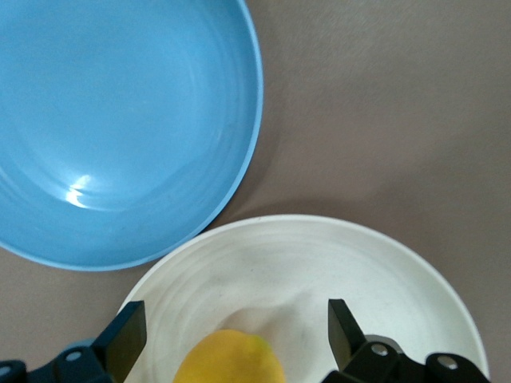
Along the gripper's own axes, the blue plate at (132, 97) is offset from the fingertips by 6.4 centimeters left, 11.4 centimeters up and 3.5 centimeters forward.
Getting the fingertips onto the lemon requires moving 0.4 centimeters left, 2.6 centimeters down and 0.5 centimeters back.
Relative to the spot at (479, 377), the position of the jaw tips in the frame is higher.
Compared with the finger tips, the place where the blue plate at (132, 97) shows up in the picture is higher.
